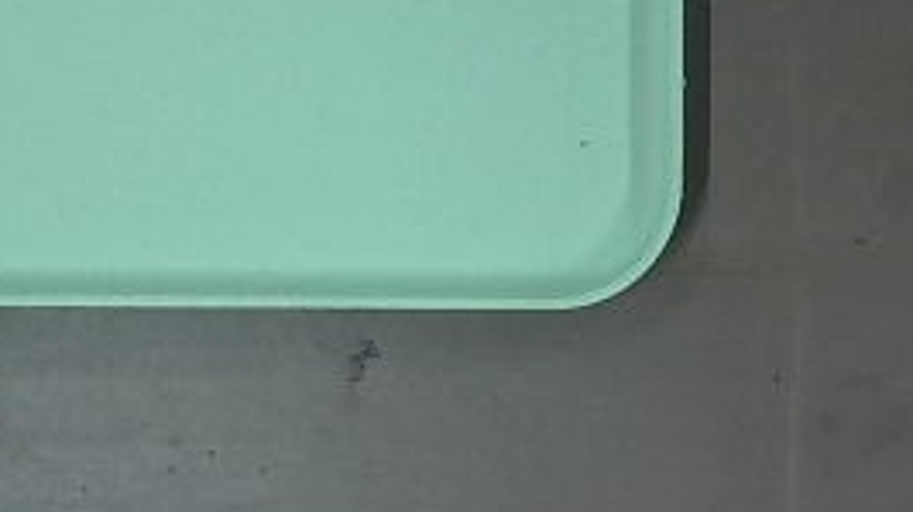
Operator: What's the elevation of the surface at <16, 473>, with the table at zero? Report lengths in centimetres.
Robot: Its height is 0.0 centimeters.
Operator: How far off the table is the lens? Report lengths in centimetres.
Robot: It's 44.4 centimeters up.
